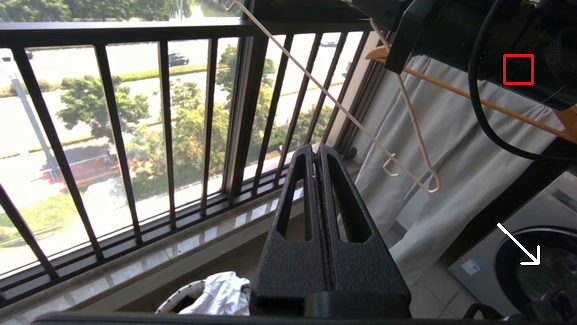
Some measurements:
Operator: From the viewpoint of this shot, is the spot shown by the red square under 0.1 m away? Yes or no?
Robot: No.
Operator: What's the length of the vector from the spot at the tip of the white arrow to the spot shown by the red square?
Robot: Measured point to point, the spot at the tip of the white arrow and the spot shown by the red square are 1.55 m apart.
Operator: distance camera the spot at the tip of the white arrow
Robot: The spot at the tip of the white arrow is at a depth of 1.32 m.
